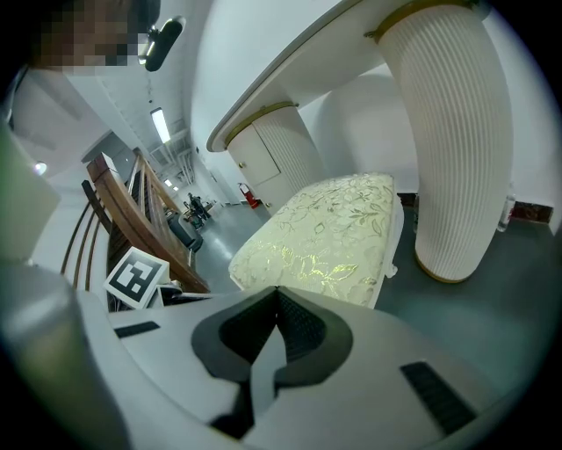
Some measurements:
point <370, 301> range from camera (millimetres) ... 101
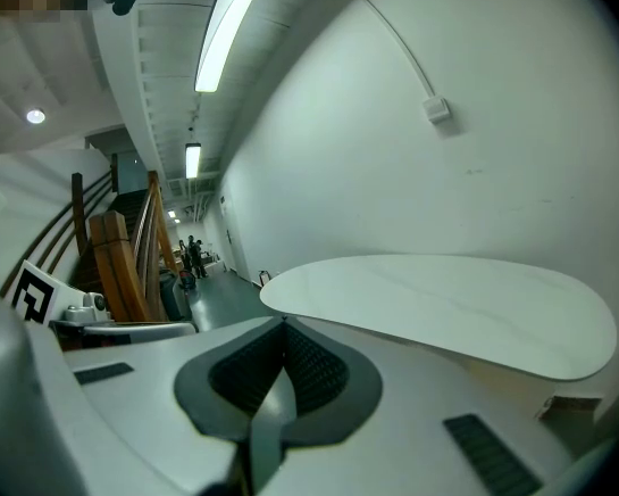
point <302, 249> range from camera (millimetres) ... 1504
